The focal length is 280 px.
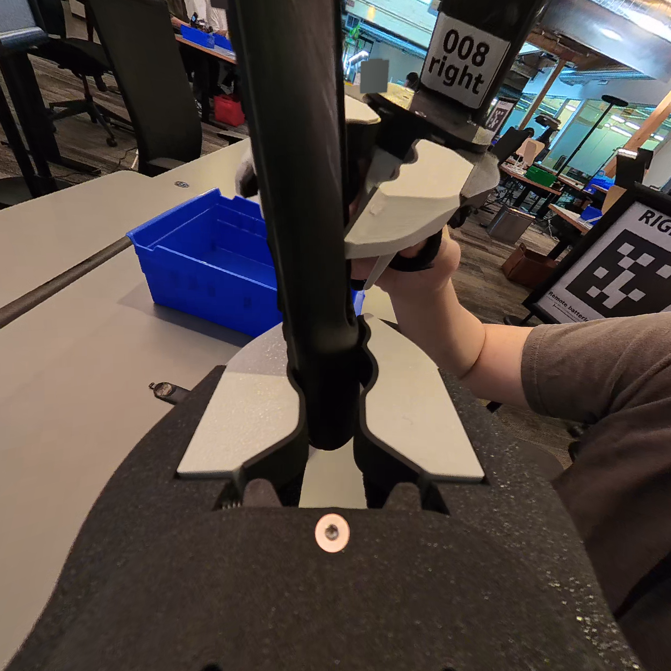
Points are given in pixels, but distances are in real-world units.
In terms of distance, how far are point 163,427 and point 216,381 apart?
19 millimetres

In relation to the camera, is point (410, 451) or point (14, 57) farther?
point (14, 57)

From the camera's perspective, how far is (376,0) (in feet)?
15.576

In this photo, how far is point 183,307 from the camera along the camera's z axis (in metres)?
0.382

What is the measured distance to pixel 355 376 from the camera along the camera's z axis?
3.96 inches

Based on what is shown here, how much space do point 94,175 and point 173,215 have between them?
227.9 cm

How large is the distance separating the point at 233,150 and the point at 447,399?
127.2 cm

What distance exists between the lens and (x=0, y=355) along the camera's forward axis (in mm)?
281

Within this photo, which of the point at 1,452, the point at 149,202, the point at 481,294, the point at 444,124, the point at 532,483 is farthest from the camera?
the point at 481,294

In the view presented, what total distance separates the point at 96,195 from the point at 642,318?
0.829 m

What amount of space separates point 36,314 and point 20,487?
0.202 metres

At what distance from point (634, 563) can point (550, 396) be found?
0.477 ft

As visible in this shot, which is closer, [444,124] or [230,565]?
[230,565]

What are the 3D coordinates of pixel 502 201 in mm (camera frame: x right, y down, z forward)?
(2897, -2328, 4878)

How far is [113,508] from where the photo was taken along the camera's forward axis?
55mm

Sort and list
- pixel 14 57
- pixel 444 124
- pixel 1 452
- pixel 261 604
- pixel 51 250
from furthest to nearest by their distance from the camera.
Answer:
pixel 14 57
pixel 51 250
pixel 1 452
pixel 444 124
pixel 261 604

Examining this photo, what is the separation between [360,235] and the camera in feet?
0.280

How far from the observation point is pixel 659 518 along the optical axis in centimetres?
23.0

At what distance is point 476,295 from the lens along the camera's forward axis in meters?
2.404

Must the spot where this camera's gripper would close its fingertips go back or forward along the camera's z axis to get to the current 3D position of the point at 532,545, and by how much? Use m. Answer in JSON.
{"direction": "back", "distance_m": 0.092}

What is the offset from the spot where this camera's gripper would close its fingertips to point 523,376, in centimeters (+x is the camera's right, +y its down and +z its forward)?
(21.8, 5.6, 18.1)

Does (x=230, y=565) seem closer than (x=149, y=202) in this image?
Yes

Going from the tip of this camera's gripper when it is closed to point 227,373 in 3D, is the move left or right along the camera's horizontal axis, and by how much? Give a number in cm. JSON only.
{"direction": "left", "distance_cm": 3.4}

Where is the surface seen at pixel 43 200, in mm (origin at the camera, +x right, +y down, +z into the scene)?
(-487, -225, 469)

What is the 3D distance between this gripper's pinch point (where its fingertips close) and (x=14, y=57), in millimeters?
2661

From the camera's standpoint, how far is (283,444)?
68 millimetres

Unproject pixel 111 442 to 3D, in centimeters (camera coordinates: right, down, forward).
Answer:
(-20.6, 9.9, 25.9)
